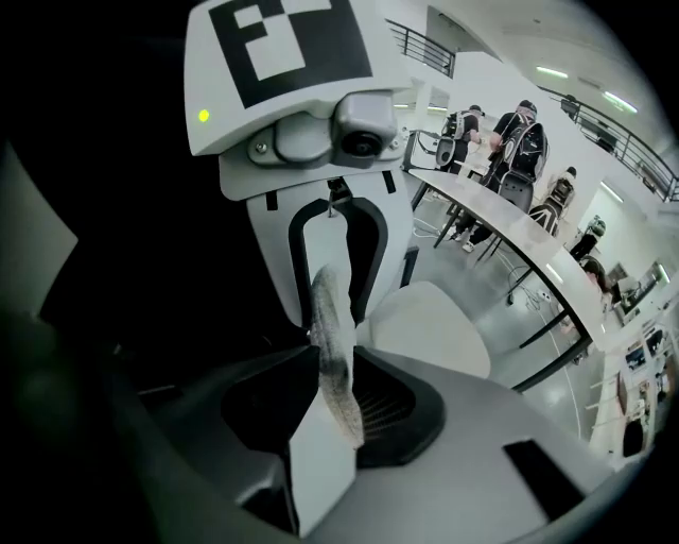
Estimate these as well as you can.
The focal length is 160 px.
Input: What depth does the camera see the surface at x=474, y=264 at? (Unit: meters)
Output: 1.410 meters
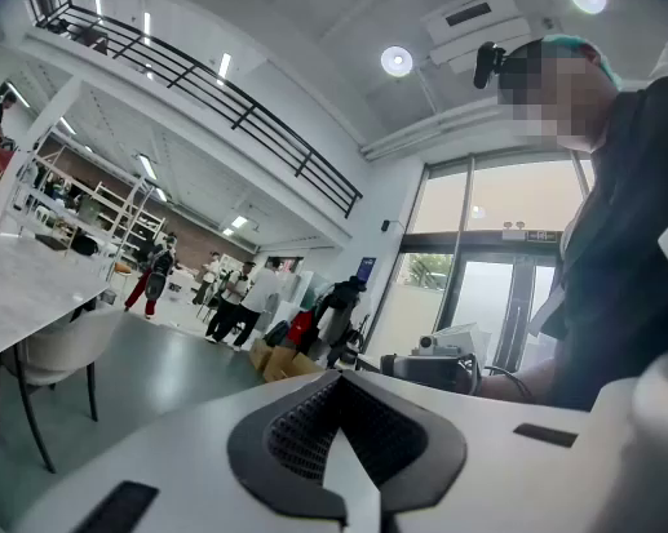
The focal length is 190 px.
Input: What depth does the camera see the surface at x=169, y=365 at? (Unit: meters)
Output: 1.544 meters
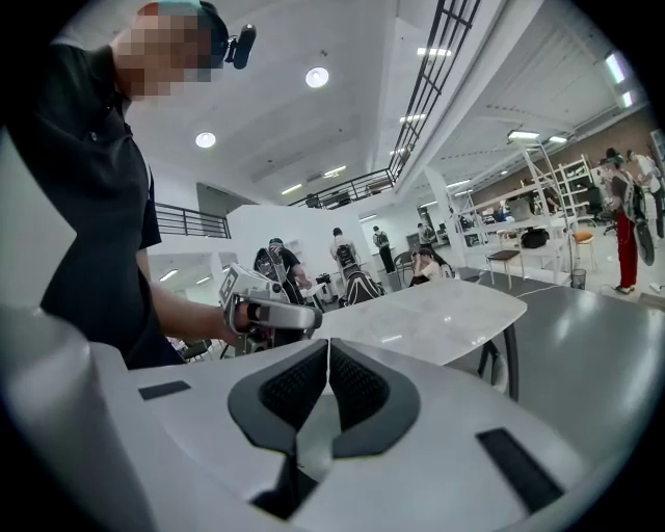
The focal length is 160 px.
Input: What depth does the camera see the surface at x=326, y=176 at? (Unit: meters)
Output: 8.112 meters
